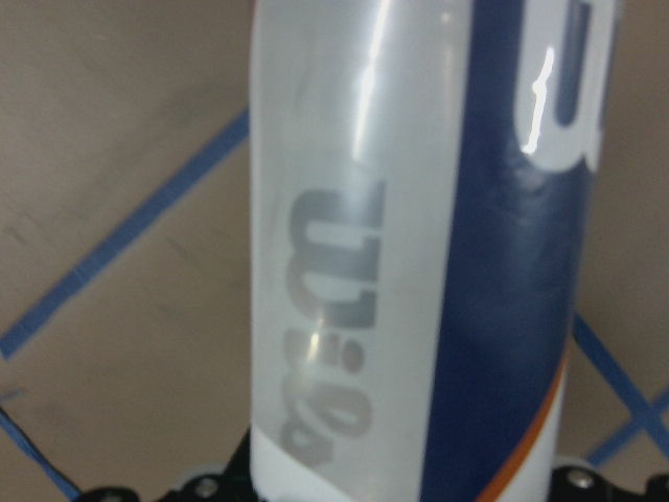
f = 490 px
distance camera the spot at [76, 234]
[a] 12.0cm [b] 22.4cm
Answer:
b
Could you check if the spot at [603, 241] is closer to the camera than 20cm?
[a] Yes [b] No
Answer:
b
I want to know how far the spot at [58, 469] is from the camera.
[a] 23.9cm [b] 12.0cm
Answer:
a
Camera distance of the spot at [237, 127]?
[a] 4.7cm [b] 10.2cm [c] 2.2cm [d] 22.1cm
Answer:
d
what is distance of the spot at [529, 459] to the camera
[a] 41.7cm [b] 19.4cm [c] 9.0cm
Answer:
c
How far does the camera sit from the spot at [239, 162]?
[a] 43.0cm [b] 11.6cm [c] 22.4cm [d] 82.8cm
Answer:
c
